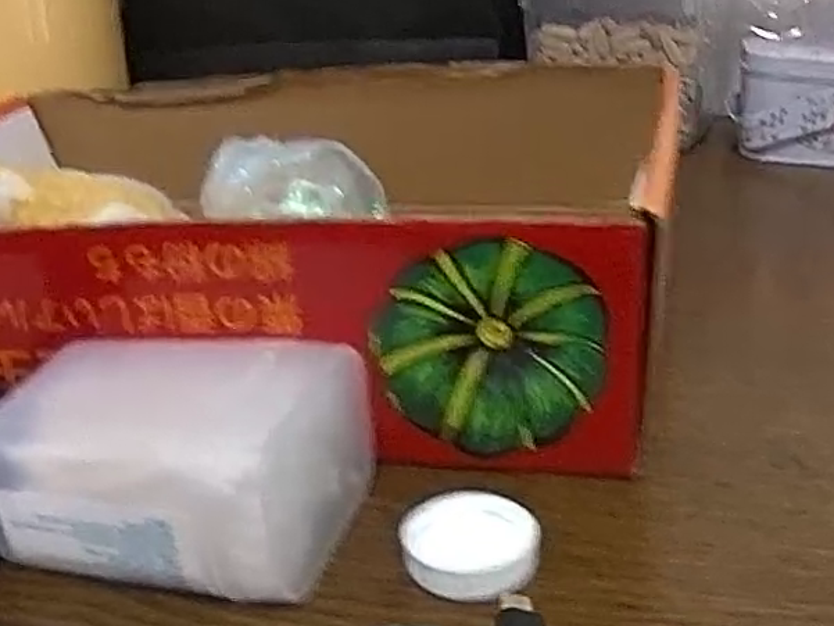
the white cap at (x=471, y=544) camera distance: 22.5 centimeters
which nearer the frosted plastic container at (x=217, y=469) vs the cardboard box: the frosted plastic container
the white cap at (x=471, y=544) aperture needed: 3.0 centimeters
